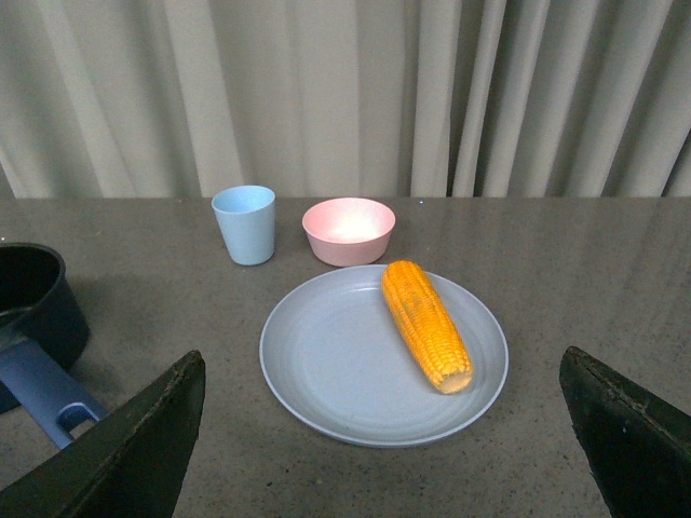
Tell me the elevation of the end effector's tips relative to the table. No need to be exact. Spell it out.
nine inches

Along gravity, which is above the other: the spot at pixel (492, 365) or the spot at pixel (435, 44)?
the spot at pixel (435, 44)

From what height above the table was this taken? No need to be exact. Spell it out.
twelve inches

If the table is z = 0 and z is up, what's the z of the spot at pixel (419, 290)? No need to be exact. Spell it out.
two inches

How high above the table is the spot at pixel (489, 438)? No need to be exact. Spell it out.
zero inches

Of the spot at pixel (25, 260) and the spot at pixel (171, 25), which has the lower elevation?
the spot at pixel (25, 260)

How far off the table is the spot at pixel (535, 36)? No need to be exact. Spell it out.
ten inches

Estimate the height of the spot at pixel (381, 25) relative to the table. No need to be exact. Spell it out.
ten inches

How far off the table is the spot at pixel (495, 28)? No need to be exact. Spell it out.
ten inches

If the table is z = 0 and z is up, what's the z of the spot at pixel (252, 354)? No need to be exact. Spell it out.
zero inches

